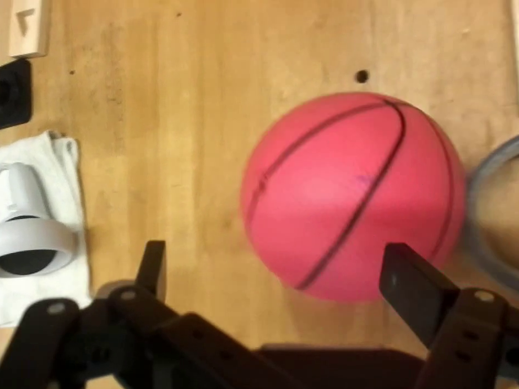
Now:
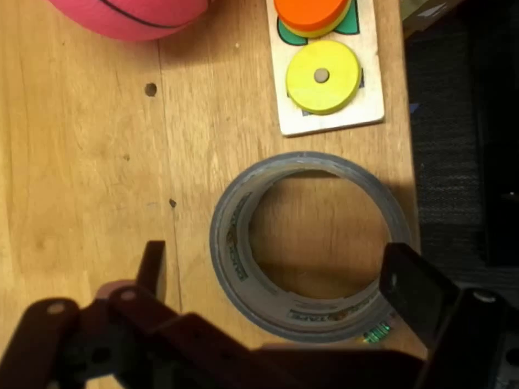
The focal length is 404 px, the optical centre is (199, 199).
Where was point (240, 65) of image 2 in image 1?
[468, 49]
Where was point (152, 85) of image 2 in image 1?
[363, 72]
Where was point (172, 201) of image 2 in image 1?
hidden
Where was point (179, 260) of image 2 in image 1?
hidden
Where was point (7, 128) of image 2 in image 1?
[200, 117]
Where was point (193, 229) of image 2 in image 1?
hidden
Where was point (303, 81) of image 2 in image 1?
out of view
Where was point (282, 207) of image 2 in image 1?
[516, 186]
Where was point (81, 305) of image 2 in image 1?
[271, 283]
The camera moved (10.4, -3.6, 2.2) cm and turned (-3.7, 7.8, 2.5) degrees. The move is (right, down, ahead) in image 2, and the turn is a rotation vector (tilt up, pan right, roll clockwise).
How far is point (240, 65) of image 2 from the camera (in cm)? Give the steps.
Match in image 1: (468, 49)
Lens distortion: small
With the camera's turn undone = (468, 49) rotated by (3.7, -7.8, -2.5) degrees = (394, 21)
Shift in x = 394 - 240 = 154 px
Pixels from centre = 394 - 199 = 195 px
Depth = (focal length * move right - pixels from centre * move ahead) / shift = (404 * 10.4 - 195 * 2.2) / 154 = (4201.6 - 429) / 154 = 3772.6 / 154 = 24.5 cm
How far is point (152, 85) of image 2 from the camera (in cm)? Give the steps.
Match in image 1: (363, 72)
Lens distortion: small
With the camera's turn undone = (363, 72) rotated by (3.7, -7.8, -2.5) degrees = (299, 43)
Shift in x = 299 - 152 = 147 px
Pixels from centre = 299 - 199 = 100 px
Depth = (focal length * move right - pixels from centre * move ahead) / shift = (404 * 10.4 - 100 * 2.2) / 147 = (4201.6 - 220) / 147 = 3981.6 / 147 = 27.1 cm
